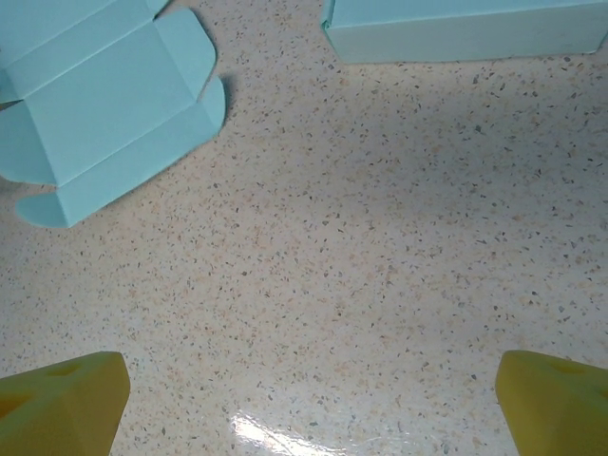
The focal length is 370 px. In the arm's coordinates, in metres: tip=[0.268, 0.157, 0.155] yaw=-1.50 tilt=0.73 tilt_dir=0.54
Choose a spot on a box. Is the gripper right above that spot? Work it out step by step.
Box: at (465, 28)
Going straight down, the gripper lands at: (400, 328)
Gap right in the picture ≈ 0.050 m
Gap up in the picture ≈ 0.163 m
Picture right, in the arm's axes = (cos(yaw), sin(yaw)) = (cos(-1.50), sin(-1.50)) = (0.071, -0.997)
Picture up, in the arm's axes = (-sin(yaw), cos(yaw)) = (0.997, 0.071)
Move = gap right × picture right + gap up × picture up = 0.050 × (0.071, -0.997) + 0.163 × (0.997, 0.071) = (0.166, -0.038) m
Goal = tip + move = (0.268, 0.157) + (0.166, -0.038) = (0.434, 0.119) m
Length of the move = √(0.166² + (-0.038)²) = 0.170 m
Lined up (within 0.02 m)? 0.170 ≥ 0.02, so no
